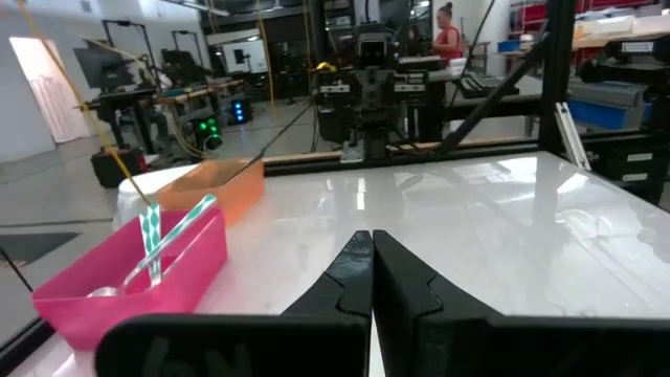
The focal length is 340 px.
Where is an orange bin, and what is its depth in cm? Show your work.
Pixel: (238, 192)
Edge pixels: (158, 192), (263, 192)
Size in the image = 263 - 158 = 105 px
Actual size ≈ 18.3 cm
Depth = focal length × actual size / size in the image = 340 × 18.3 / 105 = 59.3 cm
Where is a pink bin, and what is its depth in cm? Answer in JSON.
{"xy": [82, 315], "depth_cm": 30.9}
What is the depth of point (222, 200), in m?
0.551
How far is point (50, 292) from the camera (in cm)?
32.8
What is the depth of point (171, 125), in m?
3.496
